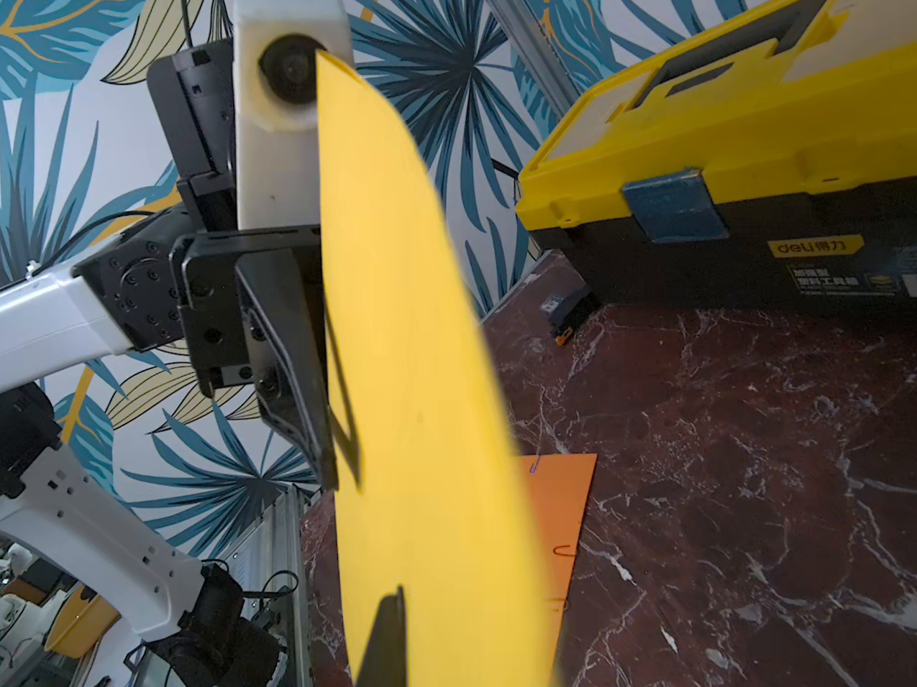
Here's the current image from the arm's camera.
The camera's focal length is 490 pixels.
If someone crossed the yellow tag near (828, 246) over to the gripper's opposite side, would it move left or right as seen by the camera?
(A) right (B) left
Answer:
B
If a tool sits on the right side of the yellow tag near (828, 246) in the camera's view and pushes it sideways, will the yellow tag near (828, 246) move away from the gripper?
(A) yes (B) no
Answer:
B
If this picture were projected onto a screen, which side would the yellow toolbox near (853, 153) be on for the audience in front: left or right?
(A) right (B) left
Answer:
A
